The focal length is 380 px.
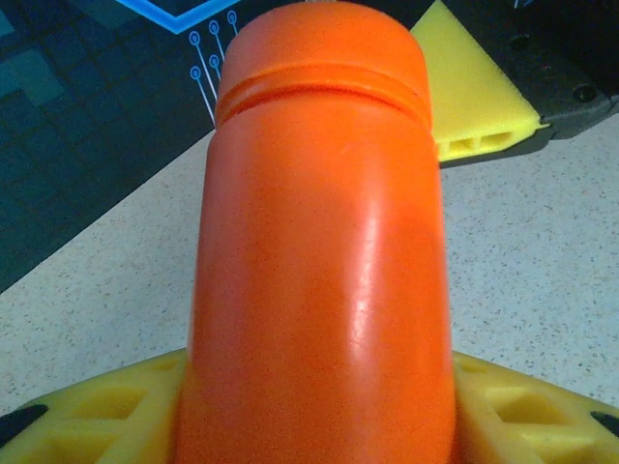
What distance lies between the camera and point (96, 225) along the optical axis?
1.510 feet

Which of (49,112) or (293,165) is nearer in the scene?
(293,165)

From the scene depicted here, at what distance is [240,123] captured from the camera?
68mm

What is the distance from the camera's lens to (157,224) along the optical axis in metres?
0.445

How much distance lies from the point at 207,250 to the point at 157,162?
49.4 cm

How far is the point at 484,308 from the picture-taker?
31.4cm

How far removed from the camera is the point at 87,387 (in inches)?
2.59

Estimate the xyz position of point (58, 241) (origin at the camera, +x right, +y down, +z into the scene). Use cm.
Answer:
(-29.5, 1.1, 43.8)

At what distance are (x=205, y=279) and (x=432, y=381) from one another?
4.2 centimetres

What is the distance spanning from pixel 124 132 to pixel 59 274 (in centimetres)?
18.2

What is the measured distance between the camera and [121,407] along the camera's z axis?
0.068 meters

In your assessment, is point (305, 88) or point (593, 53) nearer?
point (305, 88)

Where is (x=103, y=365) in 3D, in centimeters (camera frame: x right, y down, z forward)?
(-18.2, 11.9, 32.9)

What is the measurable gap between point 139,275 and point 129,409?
35.9cm

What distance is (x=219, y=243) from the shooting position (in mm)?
65

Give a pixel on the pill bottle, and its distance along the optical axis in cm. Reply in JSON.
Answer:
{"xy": [319, 242], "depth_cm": 5.9}

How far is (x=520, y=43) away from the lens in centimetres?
11.9
